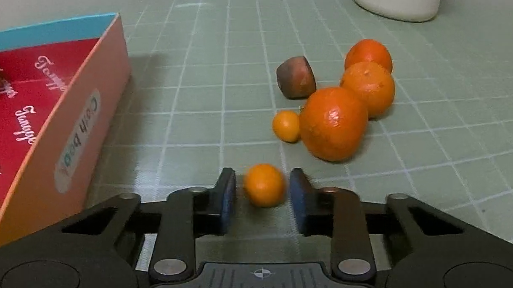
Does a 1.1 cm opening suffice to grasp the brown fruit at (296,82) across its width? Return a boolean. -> False
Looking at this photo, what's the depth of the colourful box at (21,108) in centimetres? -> About 21.5 cm from the camera.
